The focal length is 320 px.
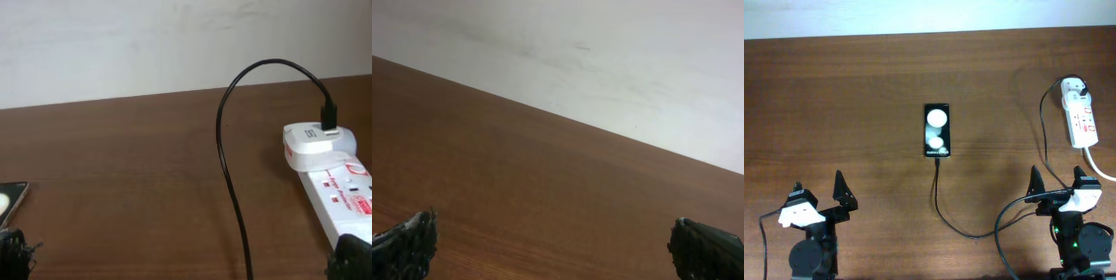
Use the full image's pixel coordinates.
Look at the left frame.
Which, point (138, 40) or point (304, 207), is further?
point (138, 40)

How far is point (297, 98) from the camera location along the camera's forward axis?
1.828ft

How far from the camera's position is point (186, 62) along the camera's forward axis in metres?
0.60

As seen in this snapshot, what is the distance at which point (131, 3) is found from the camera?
1.775 ft

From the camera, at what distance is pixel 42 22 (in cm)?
55.4

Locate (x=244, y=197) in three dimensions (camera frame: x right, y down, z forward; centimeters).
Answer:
(6.5, 6.4, 36.0)

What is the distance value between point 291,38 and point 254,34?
0.224ft

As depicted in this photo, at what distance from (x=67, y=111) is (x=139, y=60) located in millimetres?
167

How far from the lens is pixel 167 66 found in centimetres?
60.0

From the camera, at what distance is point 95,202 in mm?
376

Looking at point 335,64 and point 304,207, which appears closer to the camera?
point 304,207

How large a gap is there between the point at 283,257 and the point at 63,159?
1.059 ft

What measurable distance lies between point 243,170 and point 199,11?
0.30m

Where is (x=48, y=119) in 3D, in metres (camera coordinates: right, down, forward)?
(-0.251, -0.038, 0.582)

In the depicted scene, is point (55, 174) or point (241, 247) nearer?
point (241, 247)

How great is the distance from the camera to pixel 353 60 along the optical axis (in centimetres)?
60.1

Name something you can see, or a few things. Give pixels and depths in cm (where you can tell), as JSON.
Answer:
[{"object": "white adapter", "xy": [316, 142], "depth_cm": 33.4}, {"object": "white socket strip", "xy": [355, 202], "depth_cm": 29.9}, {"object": "thin black charger cable", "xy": [227, 172]}]

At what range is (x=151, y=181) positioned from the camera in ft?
1.31
